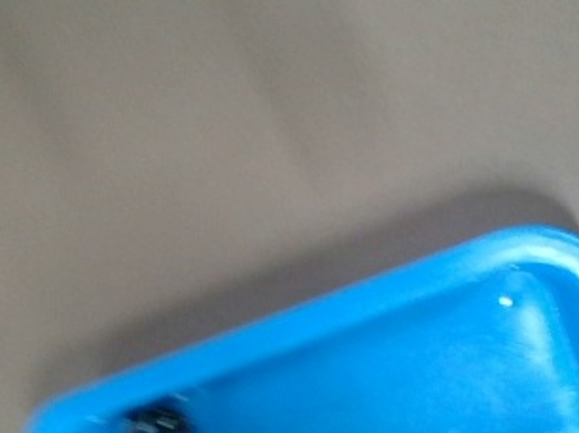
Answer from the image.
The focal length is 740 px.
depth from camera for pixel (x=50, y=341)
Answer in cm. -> 33.6 centimetres
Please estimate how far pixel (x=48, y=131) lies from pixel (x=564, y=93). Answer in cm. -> 20.9 centimetres
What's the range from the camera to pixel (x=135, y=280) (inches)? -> 12.7 inches
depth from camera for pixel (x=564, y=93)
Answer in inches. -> 11.2 inches
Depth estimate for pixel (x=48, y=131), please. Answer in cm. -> 31.4 centimetres
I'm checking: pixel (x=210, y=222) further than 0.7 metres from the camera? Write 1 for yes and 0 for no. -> 0
